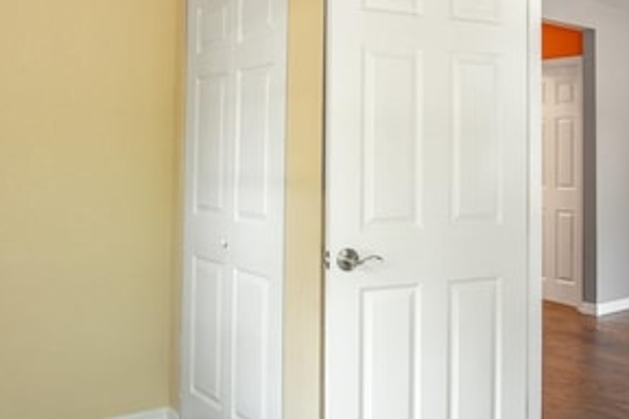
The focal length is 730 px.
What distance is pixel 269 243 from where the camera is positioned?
9.22ft

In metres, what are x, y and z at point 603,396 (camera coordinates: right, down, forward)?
(1.56, 1.00, 3.89)

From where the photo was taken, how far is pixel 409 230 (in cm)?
249

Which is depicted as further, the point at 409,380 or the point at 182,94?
the point at 182,94

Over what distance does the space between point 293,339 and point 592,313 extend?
3.82 meters

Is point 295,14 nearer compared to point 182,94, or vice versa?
point 295,14

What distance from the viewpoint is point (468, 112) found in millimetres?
2537

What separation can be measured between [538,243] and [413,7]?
1020 millimetres

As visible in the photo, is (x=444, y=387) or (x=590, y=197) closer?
(x=444, y=387)

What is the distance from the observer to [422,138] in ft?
8.14

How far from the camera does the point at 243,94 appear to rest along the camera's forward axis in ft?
9.73

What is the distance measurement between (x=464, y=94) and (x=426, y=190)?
14.5 inches

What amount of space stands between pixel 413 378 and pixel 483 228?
57 centimetres

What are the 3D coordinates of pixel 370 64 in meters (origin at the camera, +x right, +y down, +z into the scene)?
(0.19, -0.49, 2.41)

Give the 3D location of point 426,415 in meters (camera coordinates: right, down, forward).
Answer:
(0.39, 0.70, 2.54)

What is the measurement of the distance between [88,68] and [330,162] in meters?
1.49

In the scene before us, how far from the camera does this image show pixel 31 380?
10.8ft

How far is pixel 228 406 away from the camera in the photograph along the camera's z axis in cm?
312

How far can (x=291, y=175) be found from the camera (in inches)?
105

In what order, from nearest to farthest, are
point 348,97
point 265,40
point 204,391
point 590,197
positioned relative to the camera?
point 348,97 → point 265,40 → point 204,391 → point 590,197

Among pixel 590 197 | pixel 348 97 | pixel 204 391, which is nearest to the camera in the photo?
pixel 348 97

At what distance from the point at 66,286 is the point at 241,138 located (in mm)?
1056

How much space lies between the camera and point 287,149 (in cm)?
268
